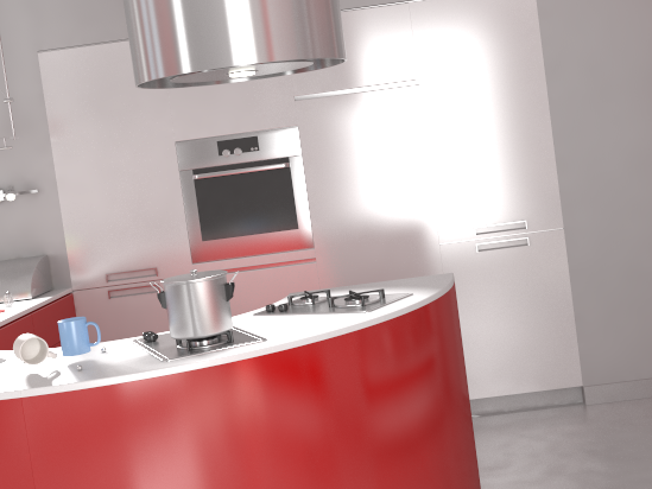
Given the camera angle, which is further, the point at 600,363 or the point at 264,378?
the point at 600,363

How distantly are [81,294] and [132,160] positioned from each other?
0.70m

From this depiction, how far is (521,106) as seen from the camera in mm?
4968

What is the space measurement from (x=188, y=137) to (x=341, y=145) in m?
0.74

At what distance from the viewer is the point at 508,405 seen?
5169 millimetres

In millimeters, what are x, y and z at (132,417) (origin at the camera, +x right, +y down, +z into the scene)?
(-503, 449, 2776)

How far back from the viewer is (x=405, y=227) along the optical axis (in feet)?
16.6

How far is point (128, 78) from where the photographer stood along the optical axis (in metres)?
5.06

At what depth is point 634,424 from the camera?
15.3ft

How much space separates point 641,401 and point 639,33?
175cm

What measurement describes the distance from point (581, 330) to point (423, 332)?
1.98m

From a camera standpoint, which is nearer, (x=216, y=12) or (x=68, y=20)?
(x=216, y=12)

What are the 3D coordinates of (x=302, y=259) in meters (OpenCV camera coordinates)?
(-0.11, 0.07, 5.10)

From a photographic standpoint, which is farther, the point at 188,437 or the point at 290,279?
the point at 290,279

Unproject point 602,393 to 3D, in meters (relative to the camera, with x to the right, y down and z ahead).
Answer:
(1.33, 0.72, 5.07)

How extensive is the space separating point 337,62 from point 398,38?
1.74m

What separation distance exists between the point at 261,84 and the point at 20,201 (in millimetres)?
1303

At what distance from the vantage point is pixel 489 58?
16.3 feet

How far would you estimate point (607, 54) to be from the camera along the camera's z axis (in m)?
4.92

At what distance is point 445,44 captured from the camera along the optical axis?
16.3 feet

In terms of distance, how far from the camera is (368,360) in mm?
3092
